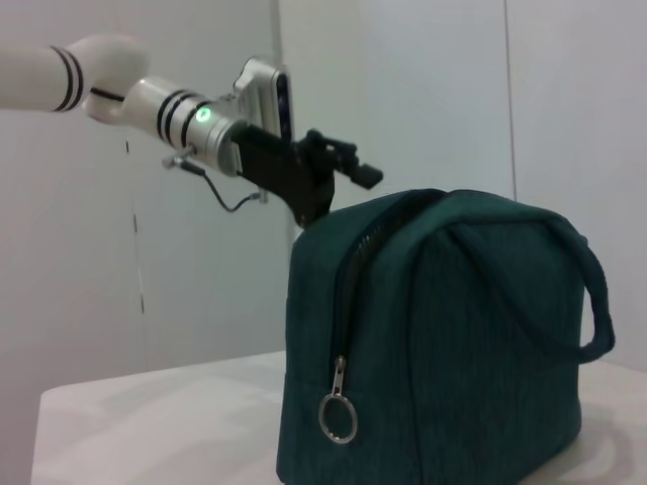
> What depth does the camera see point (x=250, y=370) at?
76.6 cm
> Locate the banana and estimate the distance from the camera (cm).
I can't spot any banana.
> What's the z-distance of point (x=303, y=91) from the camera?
121.9 cm
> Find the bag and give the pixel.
(x=435, y=334)
